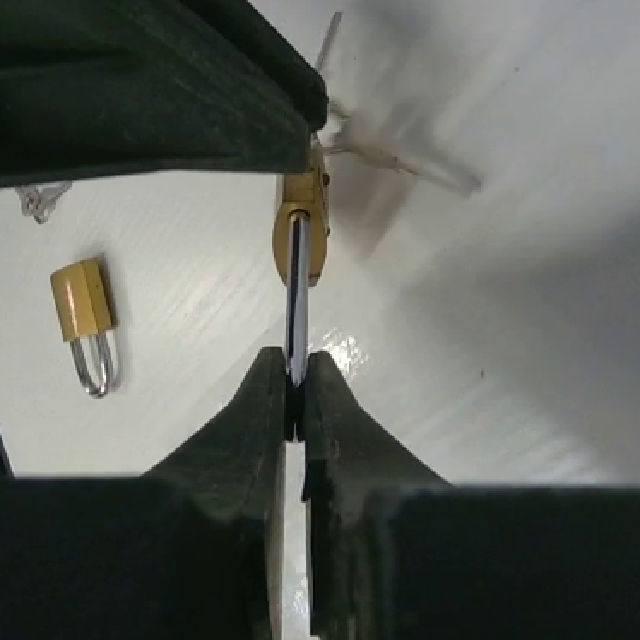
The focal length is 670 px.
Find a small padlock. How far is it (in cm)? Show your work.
Location: (84, 310)
Opposite edges: (71, 265), (109, 390)
Apparent size = √((109 − 71)² + (390 − 265)²) = 131 px
True size ≈ 5.7 cm
Distance = focal length × true size ÷ apparent size = 670 × 5.7 ÷ 131 = 29.2 cm
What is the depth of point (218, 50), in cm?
12.0
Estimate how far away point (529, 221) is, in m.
0.141
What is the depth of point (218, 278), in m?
0.225
